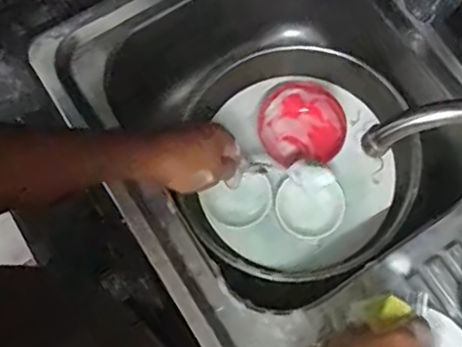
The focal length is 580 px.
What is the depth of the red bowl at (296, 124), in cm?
75.5
